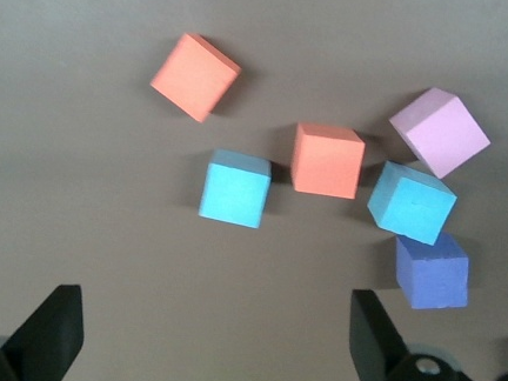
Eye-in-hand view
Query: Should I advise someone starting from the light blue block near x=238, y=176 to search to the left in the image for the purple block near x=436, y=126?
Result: no
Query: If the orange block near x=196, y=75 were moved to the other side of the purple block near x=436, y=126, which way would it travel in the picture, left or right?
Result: right
